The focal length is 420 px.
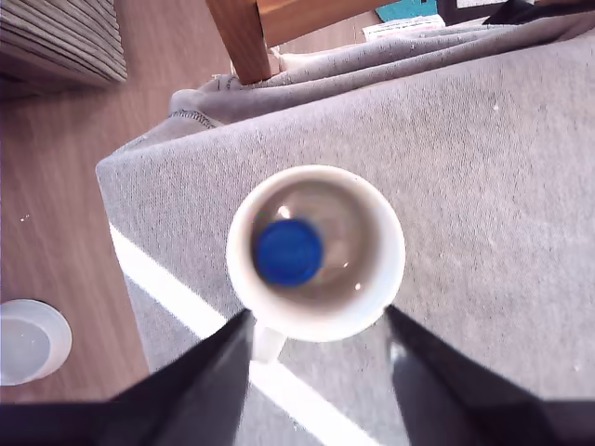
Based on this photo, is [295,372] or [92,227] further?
[92,227]

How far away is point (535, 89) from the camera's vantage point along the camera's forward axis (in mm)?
263

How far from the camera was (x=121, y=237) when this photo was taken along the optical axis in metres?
0.268

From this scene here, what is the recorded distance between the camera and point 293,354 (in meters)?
0.279

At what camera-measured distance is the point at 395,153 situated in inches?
10.49

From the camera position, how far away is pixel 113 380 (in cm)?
114.9

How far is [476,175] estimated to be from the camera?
26.8 centimetres

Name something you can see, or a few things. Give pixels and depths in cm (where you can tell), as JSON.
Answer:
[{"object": "cup", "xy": [315, 254]}, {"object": "grey-clothed table", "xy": [483, 167], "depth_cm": 26.8}, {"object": "blue coffee capsule", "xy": [289, 252]}]

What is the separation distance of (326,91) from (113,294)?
3.344 feet

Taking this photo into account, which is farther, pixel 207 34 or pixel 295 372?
pixel 207 34

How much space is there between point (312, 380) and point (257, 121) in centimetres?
17.4

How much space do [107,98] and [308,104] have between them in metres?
0.930

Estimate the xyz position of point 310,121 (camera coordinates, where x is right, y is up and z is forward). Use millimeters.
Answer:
(6, 63, 265)

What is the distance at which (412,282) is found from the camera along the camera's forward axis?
274 millimetres

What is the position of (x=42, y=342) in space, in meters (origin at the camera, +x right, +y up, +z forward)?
(-0.655, -0.308, 1.072)

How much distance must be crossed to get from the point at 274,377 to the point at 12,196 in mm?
1072

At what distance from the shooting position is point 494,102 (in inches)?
10.36
